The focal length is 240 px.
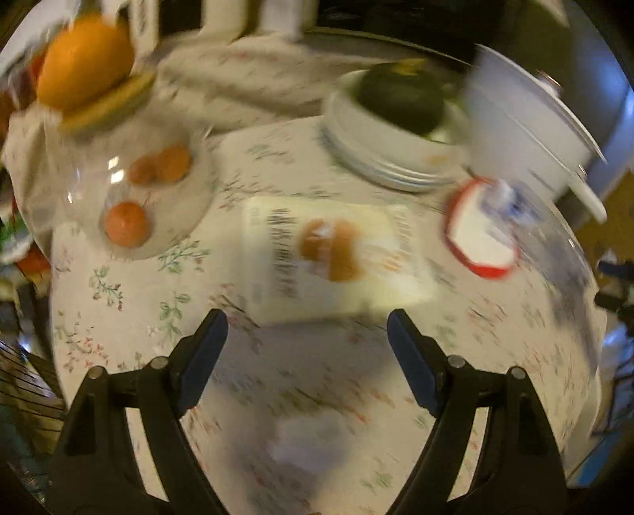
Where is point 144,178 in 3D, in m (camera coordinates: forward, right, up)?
(0.194, -0.161, 0.070)

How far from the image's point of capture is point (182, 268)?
172mm

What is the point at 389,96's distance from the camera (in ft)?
0.584

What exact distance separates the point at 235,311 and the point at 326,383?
0.079 m

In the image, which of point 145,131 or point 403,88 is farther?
point 403,88

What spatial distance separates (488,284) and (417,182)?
5.00 inches

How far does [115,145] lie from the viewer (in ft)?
0.371

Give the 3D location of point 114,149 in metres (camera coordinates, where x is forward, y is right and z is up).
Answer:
(0.115, -0.129, 0.067)

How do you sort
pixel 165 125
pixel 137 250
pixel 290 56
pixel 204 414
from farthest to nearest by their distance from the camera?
pixel 290 56
pixel 137 250
pixel 165 125
pixel 204 414

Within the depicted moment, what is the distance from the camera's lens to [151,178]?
0.653 feet

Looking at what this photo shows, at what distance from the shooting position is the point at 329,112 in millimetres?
217

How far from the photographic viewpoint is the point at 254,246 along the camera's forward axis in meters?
0.161

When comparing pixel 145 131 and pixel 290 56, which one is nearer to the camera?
pixel 145 131

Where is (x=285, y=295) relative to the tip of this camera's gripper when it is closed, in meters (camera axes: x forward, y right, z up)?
(0.022, -0.013, 0.006)

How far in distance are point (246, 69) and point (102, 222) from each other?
0.250m

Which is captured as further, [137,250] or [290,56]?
[290,56]

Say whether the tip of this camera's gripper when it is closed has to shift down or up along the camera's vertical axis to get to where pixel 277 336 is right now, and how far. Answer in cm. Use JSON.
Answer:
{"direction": "down", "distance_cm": 2.3}

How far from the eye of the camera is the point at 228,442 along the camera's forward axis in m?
0.114

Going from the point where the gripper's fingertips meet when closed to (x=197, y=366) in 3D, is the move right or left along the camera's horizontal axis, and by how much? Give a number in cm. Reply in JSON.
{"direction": "left", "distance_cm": 4.0}

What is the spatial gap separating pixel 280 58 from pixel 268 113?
0.087 m

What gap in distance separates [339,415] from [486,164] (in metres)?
0.323

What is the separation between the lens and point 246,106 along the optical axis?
29.3 cm

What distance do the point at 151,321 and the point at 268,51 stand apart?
1.076 ft

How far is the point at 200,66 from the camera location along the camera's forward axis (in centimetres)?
22.1

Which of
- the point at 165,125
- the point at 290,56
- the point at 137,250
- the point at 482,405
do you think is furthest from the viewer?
the point at 290,56

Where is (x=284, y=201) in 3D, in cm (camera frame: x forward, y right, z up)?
(18.3, -1.7, 3.7)

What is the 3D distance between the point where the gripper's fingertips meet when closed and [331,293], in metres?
0.034
